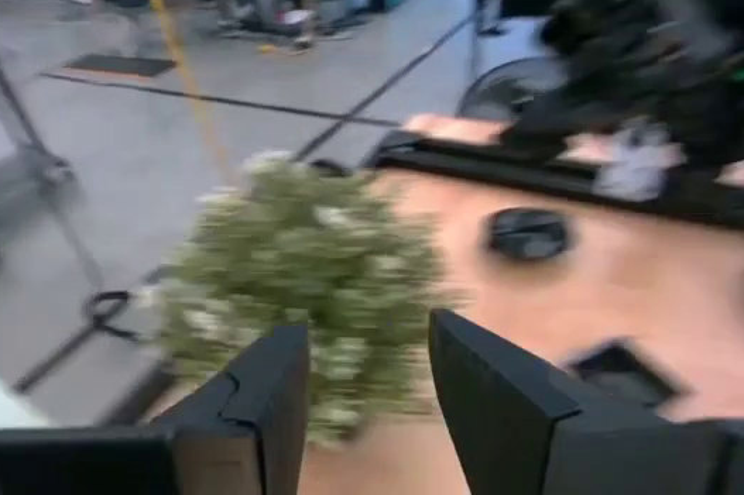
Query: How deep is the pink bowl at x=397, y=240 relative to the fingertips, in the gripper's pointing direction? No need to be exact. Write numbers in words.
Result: Not in frame.
